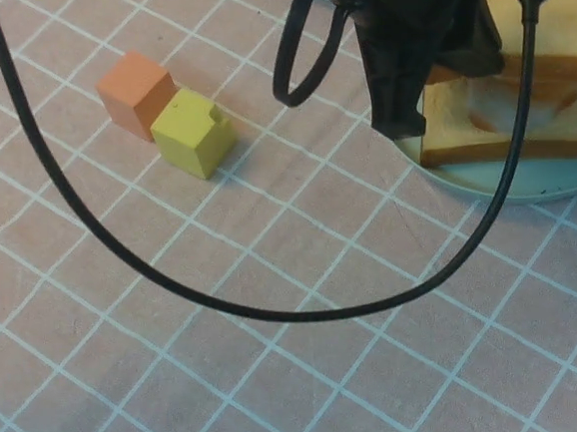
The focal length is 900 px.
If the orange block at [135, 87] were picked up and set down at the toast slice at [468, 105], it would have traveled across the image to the right.
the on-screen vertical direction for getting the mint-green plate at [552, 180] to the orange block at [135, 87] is up
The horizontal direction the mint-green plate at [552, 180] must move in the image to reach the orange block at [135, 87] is left.
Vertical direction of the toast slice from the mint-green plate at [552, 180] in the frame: up
